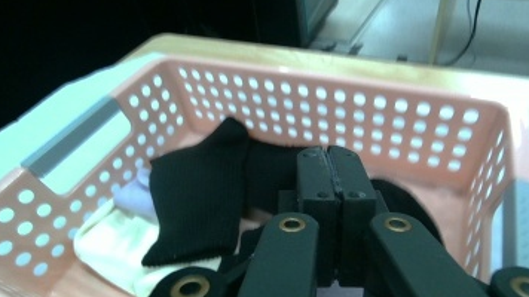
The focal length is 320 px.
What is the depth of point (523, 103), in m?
0.32
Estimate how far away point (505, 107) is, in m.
0.19
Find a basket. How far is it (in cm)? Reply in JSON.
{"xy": [440, 141], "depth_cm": 23.0}
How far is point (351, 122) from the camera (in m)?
0.25
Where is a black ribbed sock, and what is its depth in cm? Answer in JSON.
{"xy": [196, 177], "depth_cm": 24.9}
